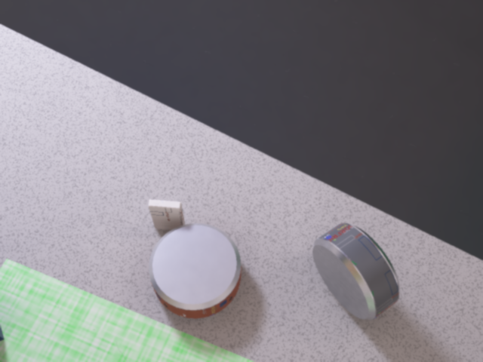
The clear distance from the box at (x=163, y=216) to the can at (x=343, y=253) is 12.7 cm.
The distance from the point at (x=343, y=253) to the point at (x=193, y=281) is 13.7 cm.
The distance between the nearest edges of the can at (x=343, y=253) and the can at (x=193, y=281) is 6.7 cm.
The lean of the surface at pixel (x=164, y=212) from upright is 0 deg.
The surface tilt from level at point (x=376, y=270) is 24 deg.
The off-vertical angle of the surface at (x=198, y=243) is 90 deg.
